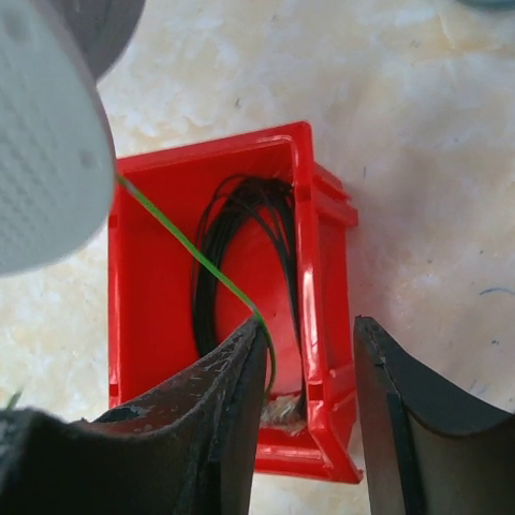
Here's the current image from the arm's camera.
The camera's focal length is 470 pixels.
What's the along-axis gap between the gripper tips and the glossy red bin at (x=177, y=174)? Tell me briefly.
116 mm ahead.

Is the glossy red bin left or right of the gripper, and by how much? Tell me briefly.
From here, 75 mm to the left.

